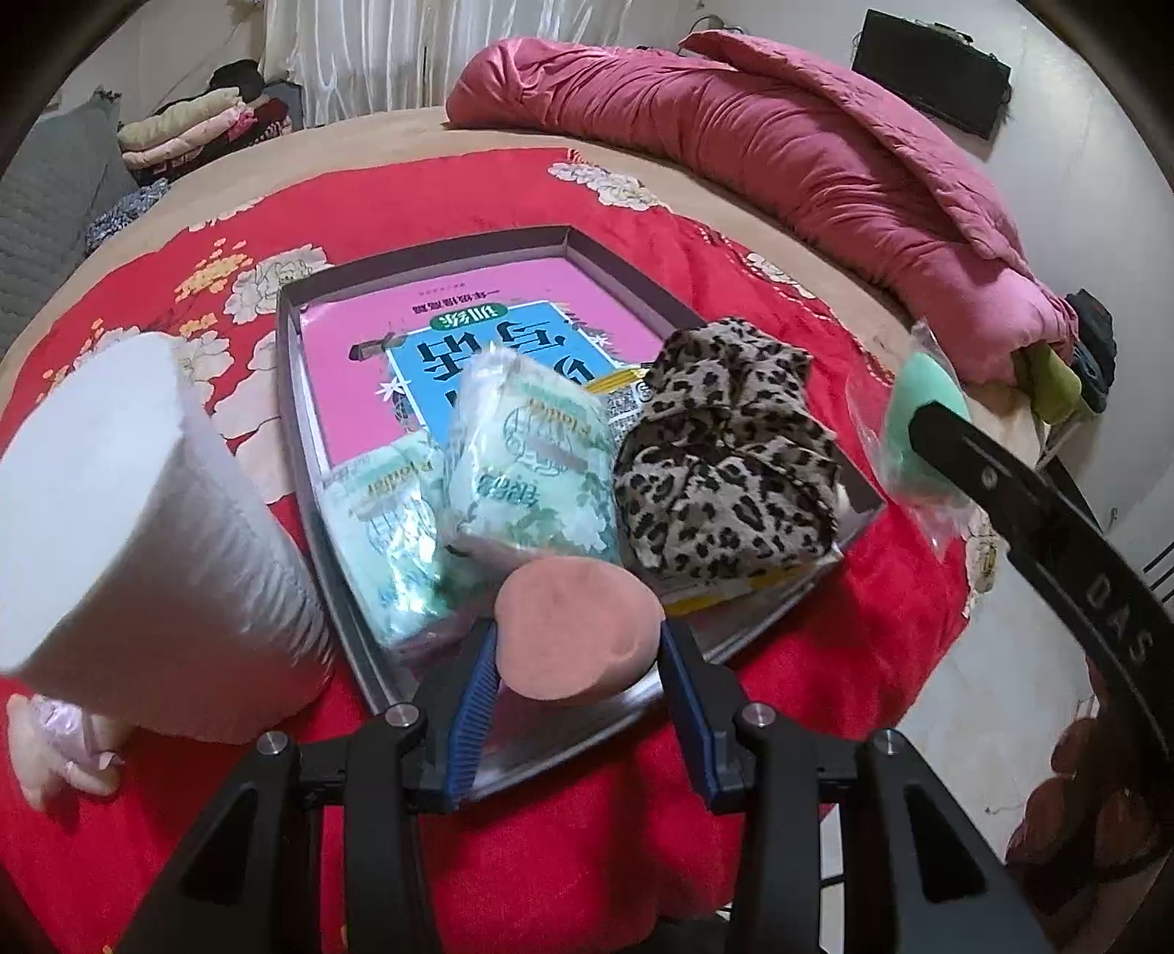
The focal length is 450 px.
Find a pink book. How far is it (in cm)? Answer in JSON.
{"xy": [469, 323], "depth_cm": 25.7}
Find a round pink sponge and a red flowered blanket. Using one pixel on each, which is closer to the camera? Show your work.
Round pink sponge: at (580, 632), depth ≈ 10.7 cm
Red flowered blanket: at (822, 667), depth ≈ 16.2 cm
Compare the depths: 10.7 < 16.2
Closer to the camera: round pink sponge
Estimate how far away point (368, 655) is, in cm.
12.6
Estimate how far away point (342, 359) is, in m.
0.22
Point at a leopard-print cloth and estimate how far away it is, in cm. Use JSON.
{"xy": [727, 456], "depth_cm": 13.2}
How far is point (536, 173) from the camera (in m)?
0.47
